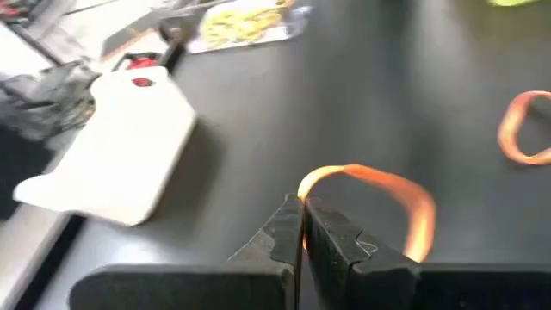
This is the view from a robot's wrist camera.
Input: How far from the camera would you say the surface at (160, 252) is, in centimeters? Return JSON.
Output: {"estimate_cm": 30.6}
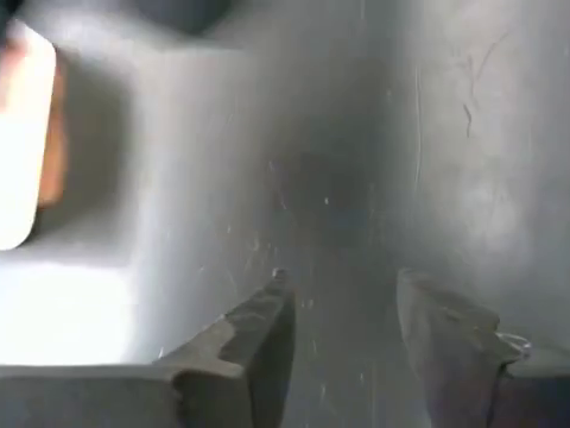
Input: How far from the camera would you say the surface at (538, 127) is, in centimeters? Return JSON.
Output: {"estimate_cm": 19.8}
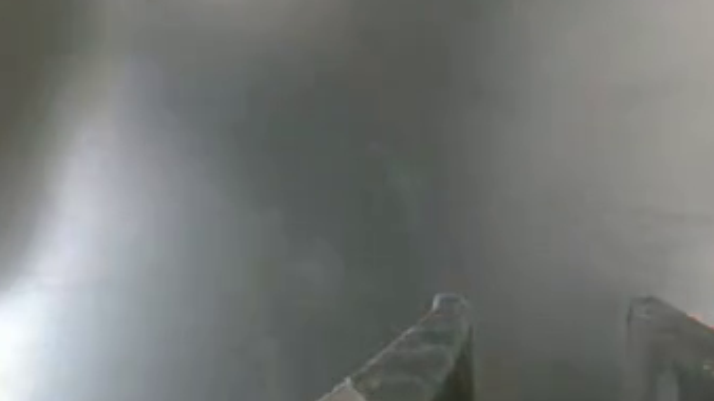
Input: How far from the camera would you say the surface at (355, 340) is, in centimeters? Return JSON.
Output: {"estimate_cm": 19.0}
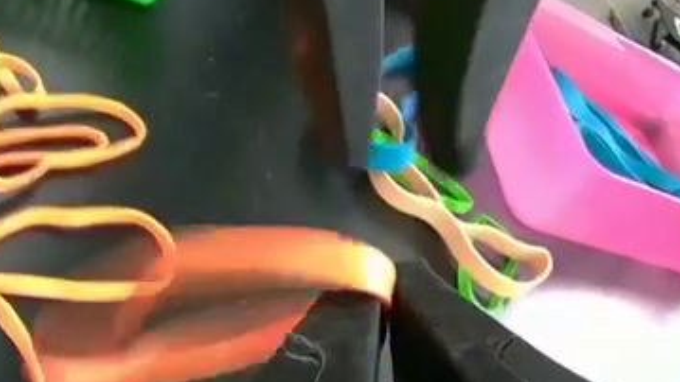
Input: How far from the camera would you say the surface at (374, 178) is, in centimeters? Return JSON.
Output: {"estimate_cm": 32.9}
